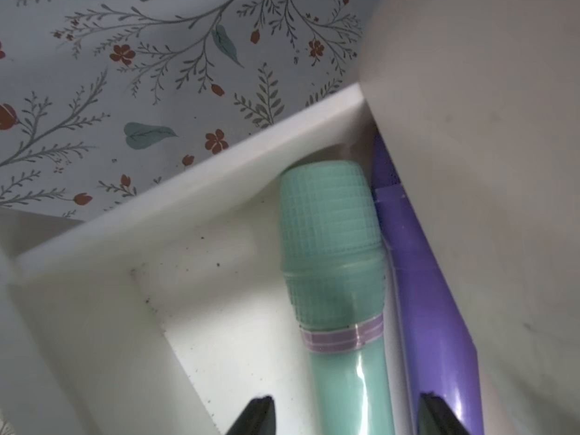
From the camera's viewpoint, the closer of the purple microphone at (423, 304) and the drawer at (195, 183) is the drawer.
Measured from the camera, the cabinet at (573, 150) is 4.2 centimeters away.
The vector from the drawer at (195, 183) to the green microphone at (331, 247) has a length of 5.3 centimeters.
In the comparison between the green microphone at (331, 247) and pixel (247, 162), the closer to the camera is pixel (247, 162).
Comparing pixel (528, 127) and pixel (419, 264), the smaller distance from the camera belongs to pixel (528, 127).
In camera coordinates, pixel (19, 5) has a depth of 24.5 centimeters.
The segment joining the purple microphone at (423, 304) and the cabinet at (573, 150) has a length of 9.2 centimeters.
